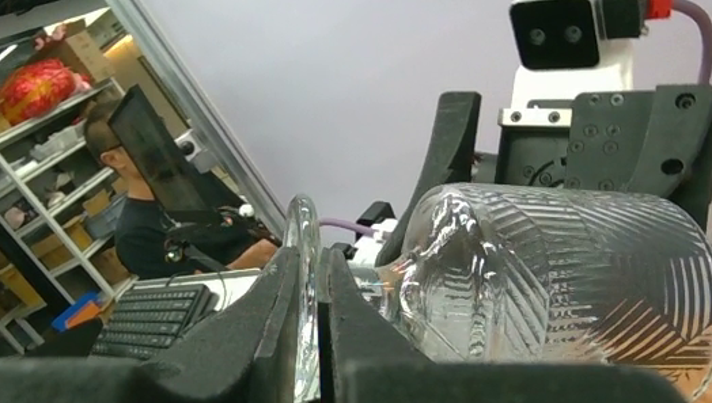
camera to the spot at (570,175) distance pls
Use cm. 27.9 centimeters
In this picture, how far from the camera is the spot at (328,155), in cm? 86.1 centimeters
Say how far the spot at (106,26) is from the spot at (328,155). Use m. 4.601 meters
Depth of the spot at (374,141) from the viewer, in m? 0.833 meters
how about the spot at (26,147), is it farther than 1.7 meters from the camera yes
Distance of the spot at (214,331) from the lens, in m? 0.090 meters
